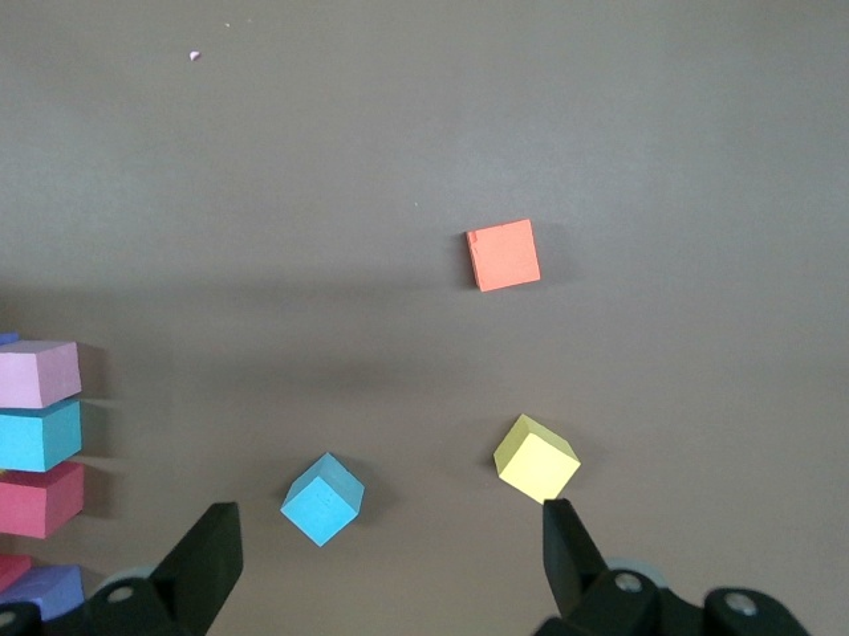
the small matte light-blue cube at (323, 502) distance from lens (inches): 21.3
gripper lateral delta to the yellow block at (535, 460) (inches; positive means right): 4.9
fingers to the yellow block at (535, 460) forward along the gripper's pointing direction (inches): 13.8
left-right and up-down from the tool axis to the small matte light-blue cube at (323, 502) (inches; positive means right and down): -3.8, 6.9
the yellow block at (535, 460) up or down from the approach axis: down
